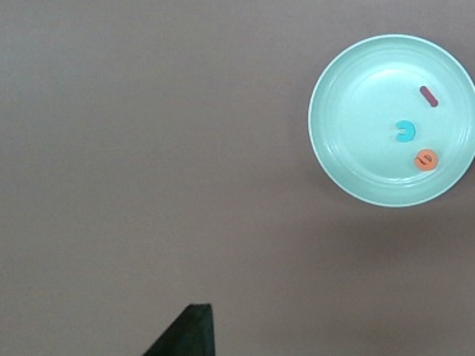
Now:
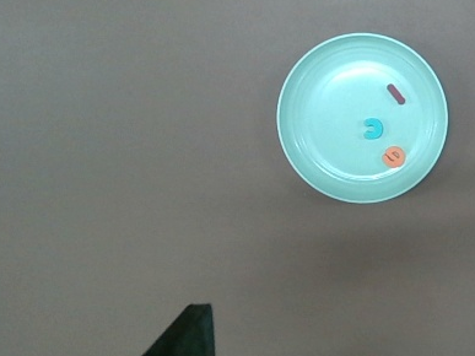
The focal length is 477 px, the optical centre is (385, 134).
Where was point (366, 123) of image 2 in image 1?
[398, 125]
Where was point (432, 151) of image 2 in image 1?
[465, 155]
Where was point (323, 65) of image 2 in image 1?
[355, 67]
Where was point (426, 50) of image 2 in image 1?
[460, 51]
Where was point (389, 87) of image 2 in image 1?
[422, 89]
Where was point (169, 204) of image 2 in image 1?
[203, 203]
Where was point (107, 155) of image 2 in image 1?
[143, 154]
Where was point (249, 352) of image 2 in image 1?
[280, 350]
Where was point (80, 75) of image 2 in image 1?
[116, 76]
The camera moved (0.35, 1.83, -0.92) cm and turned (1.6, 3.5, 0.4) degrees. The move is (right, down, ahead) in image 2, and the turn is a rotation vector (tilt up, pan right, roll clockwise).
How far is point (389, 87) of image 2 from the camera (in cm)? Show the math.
In image 1: (422, 89)
Lens distortion: small
Corrected for the turn = (422, 89) rotated by (-1.6, -3.5, -0.4) degrees = (392, 102)
Parallax in y = 102 - 87 = 15 px
Pixels from centre = 102 - 134 = -32 px
Depth = (focal length * move down - pixels from centre * move ahead) / parallax = (477 * 1.83 - (-32) * (-0.92)) / 15 = (872.91 - 29.44) / 15 = 843.47 / 15 = 56.2 cm
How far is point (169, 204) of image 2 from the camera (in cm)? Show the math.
In image 1: (203, 203)
Lens distortion: small
Corrected for the turn = (203, 203) rotated by (-1.6, -3.5, -0.4) degrees = (168, 220)
Parallax in y = 220 - 204 = 16 px
Pixels from centre = 220 - 134 = 86 px
Depth = (focal length * move down - pixels from centre * move ahead) / parallax = (477 * 1.83 - 86 * (-0.92)) / 16 = (872.91 - (-79.12)) / 16 = 952.03 / 16 = 59.5 cm
